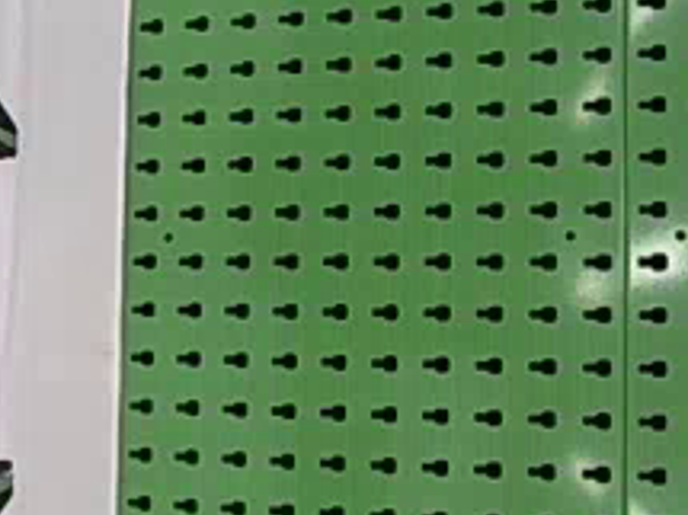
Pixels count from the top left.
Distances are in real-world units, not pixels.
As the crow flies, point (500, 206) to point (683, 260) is seventeen centimetres.
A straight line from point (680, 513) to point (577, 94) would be forty-one centimetres long.
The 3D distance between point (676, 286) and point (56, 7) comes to sixty-one centimetres.
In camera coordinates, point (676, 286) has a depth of sixty-six centimetres.
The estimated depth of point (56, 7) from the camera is sixty centimetres.
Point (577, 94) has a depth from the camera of sixty-nine centimetres.
